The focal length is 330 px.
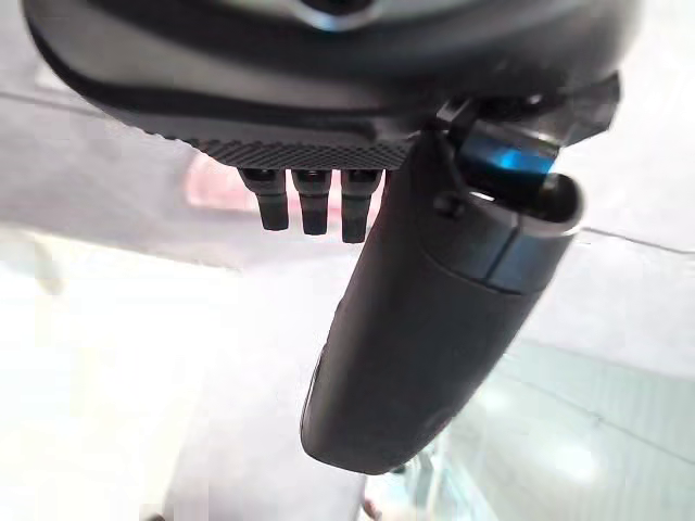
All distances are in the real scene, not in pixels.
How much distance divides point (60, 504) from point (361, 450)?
1.816 feet

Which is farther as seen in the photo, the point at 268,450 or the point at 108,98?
the point at 268,450

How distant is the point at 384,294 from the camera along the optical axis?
0.062 m

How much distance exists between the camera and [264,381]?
0.573m

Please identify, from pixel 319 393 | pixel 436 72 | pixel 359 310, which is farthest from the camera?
pixel 319 393

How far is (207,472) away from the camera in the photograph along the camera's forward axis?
555 millimetres

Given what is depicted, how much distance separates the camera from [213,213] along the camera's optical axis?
629mm

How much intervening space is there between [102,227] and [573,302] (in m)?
0.920

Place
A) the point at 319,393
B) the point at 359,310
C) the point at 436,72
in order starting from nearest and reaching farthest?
1. the point at 436,72
2. the point at 359,310
3. the point at 319,393

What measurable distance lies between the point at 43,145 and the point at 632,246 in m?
1.207

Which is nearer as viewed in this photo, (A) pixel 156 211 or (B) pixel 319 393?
(B) pixel 319 393

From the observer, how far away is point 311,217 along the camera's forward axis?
0.605 ft

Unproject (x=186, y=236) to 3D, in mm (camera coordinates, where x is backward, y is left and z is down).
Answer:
(-629, 311, -67)

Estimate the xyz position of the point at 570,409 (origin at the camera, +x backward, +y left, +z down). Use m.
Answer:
(-0.597, -0.403, 0.252)

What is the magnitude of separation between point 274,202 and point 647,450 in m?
0.795

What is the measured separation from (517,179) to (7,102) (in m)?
1.088

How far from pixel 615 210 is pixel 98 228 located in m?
1.003

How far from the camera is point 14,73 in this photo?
712 mm

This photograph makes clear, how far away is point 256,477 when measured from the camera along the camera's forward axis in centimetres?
55.1

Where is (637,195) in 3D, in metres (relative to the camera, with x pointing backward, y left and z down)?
(-0.633, -0.557, -0.144)

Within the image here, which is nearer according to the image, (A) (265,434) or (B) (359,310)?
(B) (359,310)

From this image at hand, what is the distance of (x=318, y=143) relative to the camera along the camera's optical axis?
0.197 feet

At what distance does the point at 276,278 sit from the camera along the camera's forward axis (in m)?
0.600
